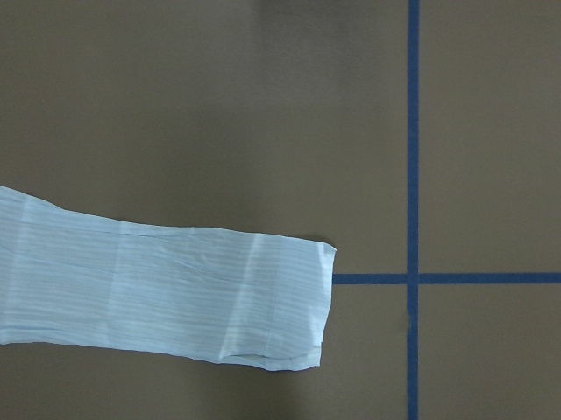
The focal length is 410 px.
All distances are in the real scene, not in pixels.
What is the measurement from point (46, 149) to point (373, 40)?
1.046ft

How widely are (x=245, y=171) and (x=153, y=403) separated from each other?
9.15 inches

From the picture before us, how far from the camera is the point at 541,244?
14.20 inches

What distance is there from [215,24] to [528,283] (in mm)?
367

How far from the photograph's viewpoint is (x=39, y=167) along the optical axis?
14.94 inches

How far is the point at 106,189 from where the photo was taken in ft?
1.237

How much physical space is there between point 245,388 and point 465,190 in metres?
0.268

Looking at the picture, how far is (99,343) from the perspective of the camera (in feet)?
1.229

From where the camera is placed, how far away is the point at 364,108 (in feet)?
1.201

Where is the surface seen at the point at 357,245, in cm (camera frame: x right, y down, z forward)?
(6.9, 3.3, 36.7)

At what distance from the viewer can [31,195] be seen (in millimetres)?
380

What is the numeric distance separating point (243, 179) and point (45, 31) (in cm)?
23.3

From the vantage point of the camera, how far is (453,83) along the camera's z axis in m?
0.363

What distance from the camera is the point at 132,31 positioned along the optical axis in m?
0.375

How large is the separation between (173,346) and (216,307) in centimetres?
5.3

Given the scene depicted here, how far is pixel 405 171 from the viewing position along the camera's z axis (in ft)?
1.197

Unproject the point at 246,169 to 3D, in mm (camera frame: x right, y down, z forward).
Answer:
(-32, -36, 371)

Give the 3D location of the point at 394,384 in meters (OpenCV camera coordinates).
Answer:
(0.102, 0.159, 0.366)
